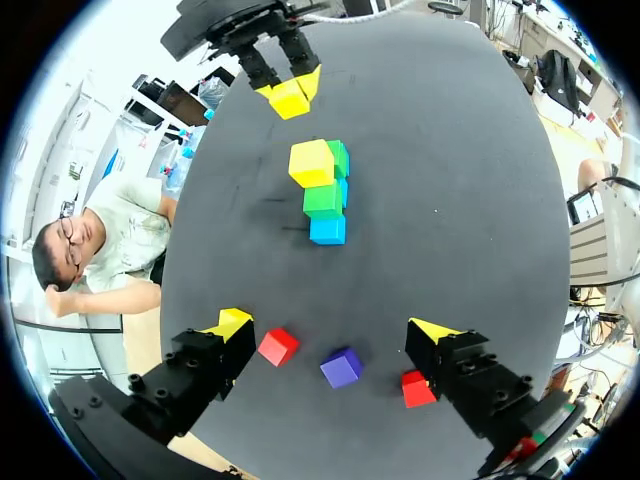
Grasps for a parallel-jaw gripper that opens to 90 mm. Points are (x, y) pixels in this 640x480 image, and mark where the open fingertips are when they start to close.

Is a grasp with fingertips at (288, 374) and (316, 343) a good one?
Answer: No

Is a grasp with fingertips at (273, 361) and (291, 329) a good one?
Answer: Yes

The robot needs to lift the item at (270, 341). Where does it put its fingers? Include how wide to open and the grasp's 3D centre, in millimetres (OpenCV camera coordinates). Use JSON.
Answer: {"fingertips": [[265, 332], [300, 359]], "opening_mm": 54, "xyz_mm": [-55, 118, 222]}

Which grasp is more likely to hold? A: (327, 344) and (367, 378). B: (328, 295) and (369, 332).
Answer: A

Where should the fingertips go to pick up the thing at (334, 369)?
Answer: [[316, 360], [372, 373]]

